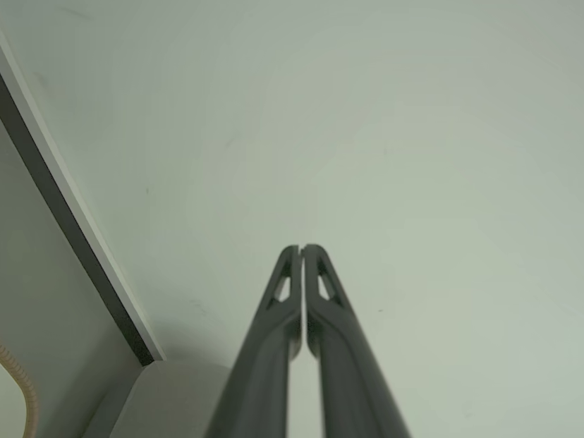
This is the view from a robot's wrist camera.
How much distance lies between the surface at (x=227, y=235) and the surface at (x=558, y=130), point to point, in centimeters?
58.2 cm
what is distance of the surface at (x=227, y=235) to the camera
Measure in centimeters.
66.2 cm
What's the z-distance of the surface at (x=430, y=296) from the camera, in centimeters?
71.4 cm
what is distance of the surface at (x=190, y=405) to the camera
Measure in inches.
24.5 in
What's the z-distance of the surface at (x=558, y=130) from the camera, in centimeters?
52.7 cm
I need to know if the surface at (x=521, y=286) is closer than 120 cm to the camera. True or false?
True
